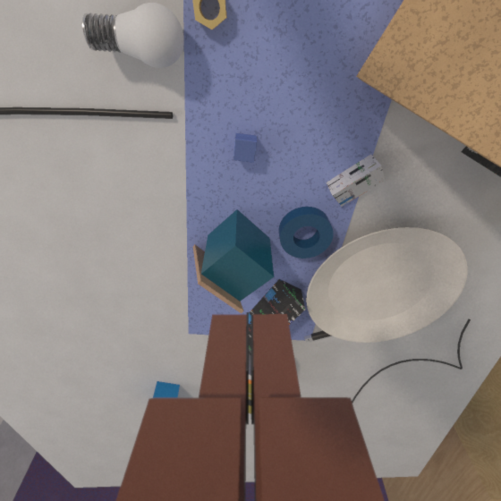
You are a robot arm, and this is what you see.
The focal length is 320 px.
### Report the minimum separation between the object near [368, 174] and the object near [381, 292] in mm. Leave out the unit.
43

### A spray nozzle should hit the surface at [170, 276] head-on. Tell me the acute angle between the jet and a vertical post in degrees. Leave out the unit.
0

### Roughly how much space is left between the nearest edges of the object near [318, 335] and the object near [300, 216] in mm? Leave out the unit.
165

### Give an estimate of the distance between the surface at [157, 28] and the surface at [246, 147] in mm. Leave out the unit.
120

